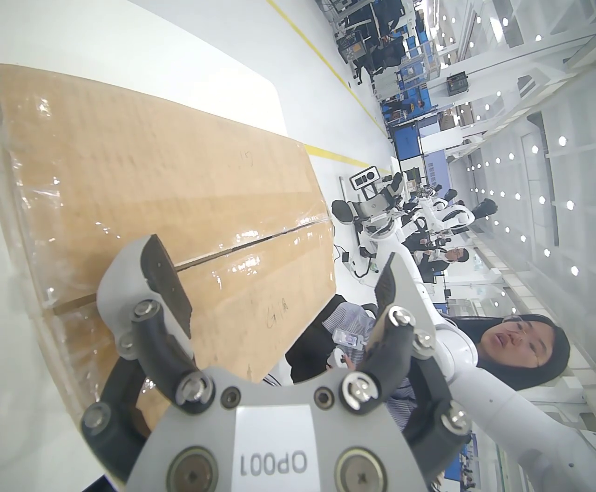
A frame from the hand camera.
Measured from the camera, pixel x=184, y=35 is 38 centimeters away.
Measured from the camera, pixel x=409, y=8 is 411 centimeters away.
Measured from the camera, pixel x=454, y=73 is 594 centimeters away.
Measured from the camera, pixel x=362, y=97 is 488 centimeters away.
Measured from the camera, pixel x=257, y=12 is 183 centimeters away.
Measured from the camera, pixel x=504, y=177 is 558 centimeters away.
